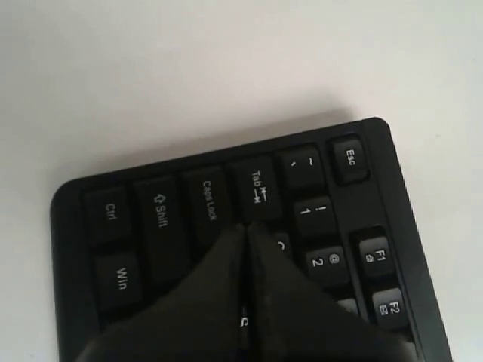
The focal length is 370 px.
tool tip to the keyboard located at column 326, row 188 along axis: 31 millimetres
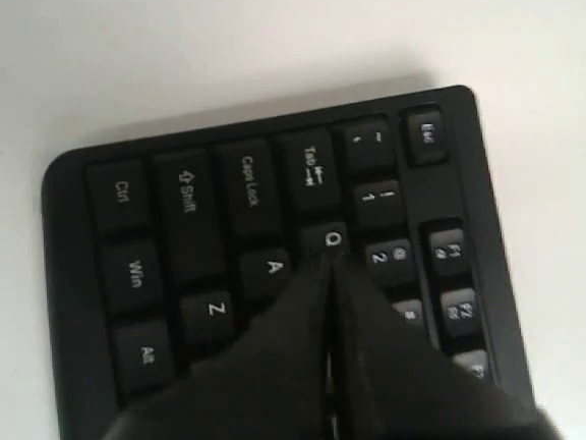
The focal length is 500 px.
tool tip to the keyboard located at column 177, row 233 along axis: 34 millimetres
